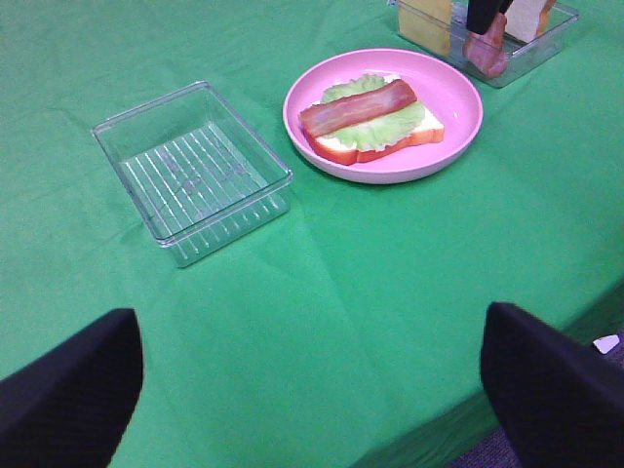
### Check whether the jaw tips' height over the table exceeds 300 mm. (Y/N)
N.

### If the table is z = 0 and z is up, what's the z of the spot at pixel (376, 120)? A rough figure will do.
Its height is 28 mm.

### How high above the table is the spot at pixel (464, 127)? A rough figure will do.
It's 15 mm up.

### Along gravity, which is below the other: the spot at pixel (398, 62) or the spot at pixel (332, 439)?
The spot at pixel (332, 439) is lower.

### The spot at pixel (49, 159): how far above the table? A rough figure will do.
It's 0 mm up.

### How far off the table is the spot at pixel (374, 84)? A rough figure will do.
Its height is 32 mm.

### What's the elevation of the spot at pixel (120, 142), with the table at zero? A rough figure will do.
It's 23 mm up.

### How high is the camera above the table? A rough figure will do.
It's 358 mm up.

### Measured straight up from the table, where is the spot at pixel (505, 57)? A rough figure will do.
Its height is 42 mm.

